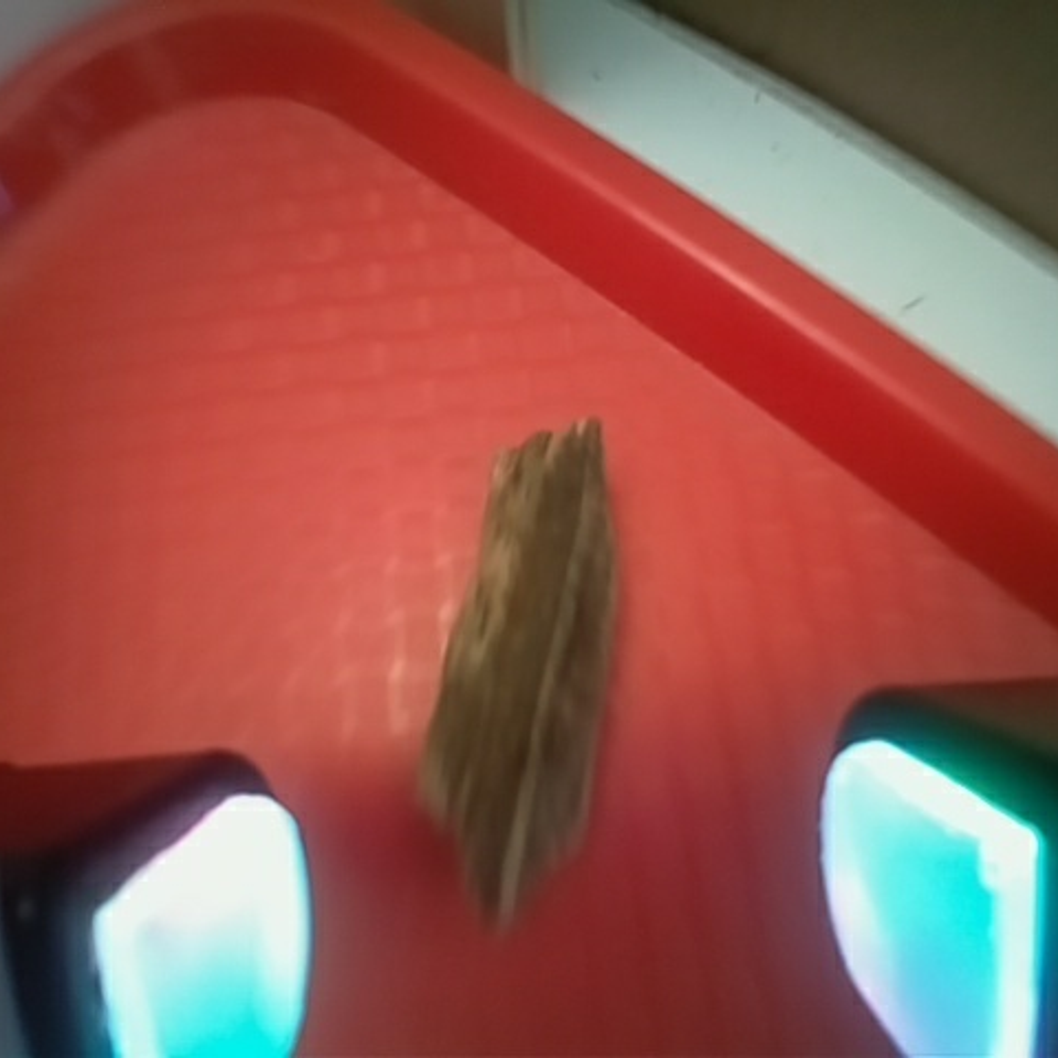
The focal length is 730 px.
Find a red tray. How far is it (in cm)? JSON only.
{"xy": [250, 265], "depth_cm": 12.9}
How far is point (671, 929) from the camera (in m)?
0.10
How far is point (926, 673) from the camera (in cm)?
11.3
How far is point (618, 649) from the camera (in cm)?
11.4
